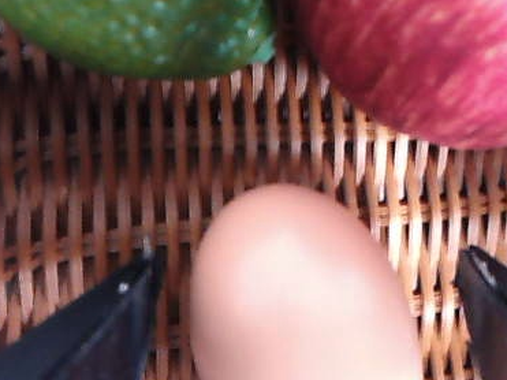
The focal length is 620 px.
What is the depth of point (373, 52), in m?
0.098
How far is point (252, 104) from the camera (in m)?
0.146
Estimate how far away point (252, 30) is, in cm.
11.4
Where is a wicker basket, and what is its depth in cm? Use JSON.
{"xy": [21, 170], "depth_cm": 13.7}
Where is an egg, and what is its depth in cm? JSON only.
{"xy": [304, 331], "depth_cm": 10.7}
